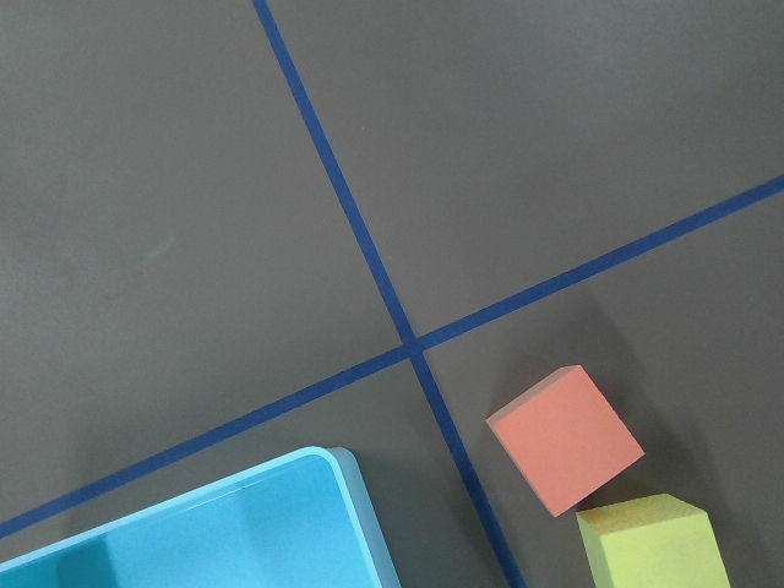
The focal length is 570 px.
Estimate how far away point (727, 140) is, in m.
0.402
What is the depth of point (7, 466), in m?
0.410
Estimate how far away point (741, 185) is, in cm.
39.7
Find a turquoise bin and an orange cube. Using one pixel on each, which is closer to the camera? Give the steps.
Turquoise bin: pixel (287, 523), depth ≈ 38.6 cm
Orange cube: pixel (561, 434), depth ≈ 32.6 cm
Compare the depths: 32.6 < 38.6
Answer: orange cube
